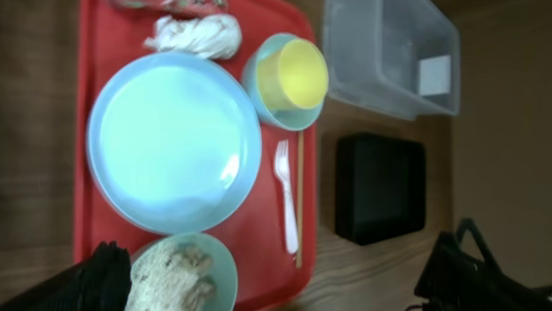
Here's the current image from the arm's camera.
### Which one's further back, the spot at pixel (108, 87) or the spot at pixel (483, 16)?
the spot at pixel (483, 16)

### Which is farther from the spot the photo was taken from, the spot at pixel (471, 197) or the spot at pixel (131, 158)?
the spot at pixel (471, 197)

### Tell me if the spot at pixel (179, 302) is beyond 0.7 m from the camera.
no

